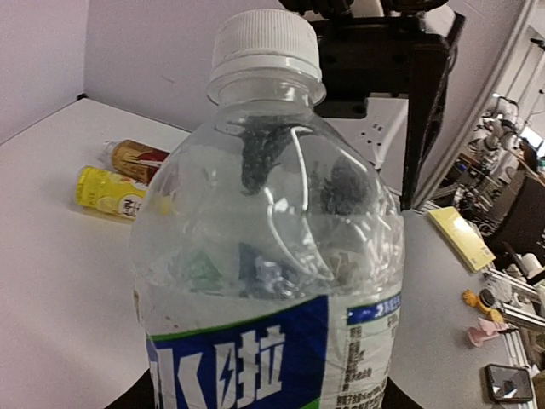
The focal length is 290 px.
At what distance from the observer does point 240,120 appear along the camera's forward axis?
62 millimetres

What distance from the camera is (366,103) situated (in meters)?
0.17

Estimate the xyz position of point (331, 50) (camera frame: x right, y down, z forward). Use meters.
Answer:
(0.038, -0.083, 0.145)

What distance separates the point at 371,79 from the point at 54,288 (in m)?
0.43

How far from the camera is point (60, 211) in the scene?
1.358 ft

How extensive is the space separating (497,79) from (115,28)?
0.98 m

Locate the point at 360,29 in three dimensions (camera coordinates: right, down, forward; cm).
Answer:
(5.3, -9.4, 13.6)

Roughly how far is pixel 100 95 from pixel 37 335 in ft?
2.38

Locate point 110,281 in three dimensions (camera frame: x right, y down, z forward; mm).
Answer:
(-216, 115, 358)

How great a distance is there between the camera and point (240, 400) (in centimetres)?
4.1

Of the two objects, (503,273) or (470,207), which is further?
(470,207)

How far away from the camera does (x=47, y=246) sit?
0.36 metres

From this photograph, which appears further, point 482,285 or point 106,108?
point 106,108

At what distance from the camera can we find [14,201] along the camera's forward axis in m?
0.39

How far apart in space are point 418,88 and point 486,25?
25.25 inches

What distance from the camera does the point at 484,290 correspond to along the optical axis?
1.703ft

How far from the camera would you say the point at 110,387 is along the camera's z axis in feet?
0.83

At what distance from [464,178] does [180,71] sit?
2.60 m

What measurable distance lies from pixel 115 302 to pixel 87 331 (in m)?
0.06

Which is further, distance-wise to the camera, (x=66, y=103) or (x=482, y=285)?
(x=66, y=103)

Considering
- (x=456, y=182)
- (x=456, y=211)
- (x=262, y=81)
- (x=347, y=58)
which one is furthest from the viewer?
(x=456, y=182)

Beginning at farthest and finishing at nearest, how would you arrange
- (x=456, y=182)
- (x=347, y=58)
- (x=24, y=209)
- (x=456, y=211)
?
(x=456, y=182) > (x=456, y=211) > (x=24, y=209) > (x=347, y=58)

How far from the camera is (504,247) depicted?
3.904 feet
